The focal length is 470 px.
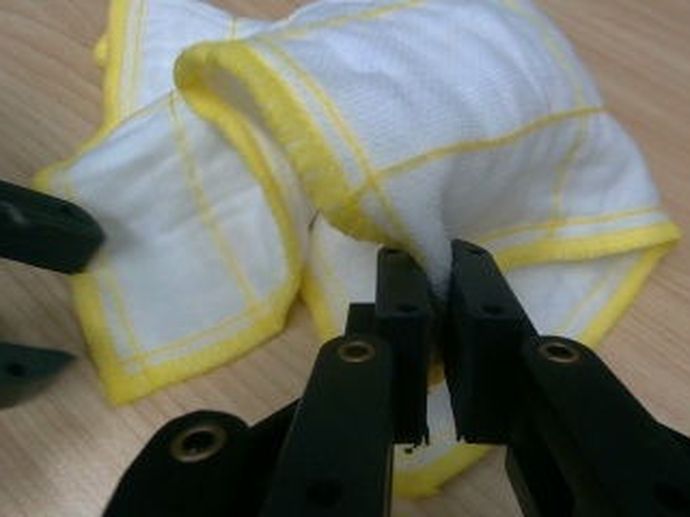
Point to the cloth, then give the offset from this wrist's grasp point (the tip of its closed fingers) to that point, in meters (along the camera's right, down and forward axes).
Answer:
(445, 130), offset (0.003, -0.035, -0.016)

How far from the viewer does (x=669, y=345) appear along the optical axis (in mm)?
146

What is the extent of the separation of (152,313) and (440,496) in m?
0.097

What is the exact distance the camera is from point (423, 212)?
0.316 feet

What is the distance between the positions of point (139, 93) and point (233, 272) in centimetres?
8.7

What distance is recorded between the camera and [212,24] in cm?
19.1

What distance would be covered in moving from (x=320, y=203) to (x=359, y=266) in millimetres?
48

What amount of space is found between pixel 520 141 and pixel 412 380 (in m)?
0.073

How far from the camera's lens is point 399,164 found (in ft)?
0.302

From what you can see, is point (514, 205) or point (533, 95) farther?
point (514, 205)

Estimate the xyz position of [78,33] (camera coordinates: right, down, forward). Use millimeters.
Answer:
(-120, -102, 220)

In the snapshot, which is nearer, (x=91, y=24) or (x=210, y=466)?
(x=210, y=466)

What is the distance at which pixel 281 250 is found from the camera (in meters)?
0.142

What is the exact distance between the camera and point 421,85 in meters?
0.097

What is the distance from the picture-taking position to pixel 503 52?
11.8 cm

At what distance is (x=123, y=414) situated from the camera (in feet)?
0.449

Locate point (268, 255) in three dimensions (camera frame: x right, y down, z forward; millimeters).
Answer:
(-23, -1, 144)

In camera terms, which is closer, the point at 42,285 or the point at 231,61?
the point at 231,61
